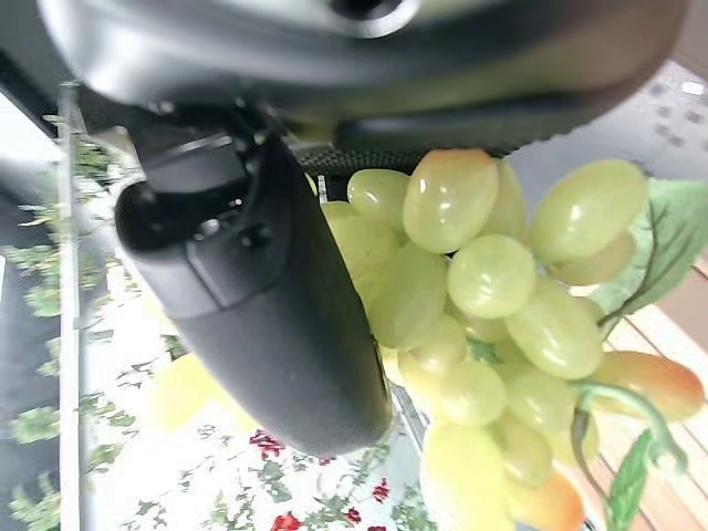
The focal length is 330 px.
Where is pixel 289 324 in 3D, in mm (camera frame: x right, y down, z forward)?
(-12, 9, 64)

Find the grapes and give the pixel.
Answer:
[486, 289]

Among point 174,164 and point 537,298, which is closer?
point 174,164

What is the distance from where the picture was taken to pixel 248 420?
11.8 centimetres

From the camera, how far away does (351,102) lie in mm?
51

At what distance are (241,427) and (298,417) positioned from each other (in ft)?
0.199

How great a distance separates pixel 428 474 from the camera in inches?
3.95

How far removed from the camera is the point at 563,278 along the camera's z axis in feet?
0.332

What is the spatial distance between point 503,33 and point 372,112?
20 millimetres

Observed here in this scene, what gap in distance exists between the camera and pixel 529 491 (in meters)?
0.099

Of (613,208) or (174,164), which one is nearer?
(174,164)

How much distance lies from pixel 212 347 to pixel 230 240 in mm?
25

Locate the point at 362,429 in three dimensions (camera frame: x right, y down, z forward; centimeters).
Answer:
(0.3, 4.2, 9.1)

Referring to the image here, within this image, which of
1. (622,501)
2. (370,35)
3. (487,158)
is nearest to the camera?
(370,35)

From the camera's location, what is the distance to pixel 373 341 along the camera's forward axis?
94mm

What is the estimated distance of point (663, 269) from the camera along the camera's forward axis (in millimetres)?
87

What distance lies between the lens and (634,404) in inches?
3.73

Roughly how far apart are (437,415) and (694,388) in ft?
0.243
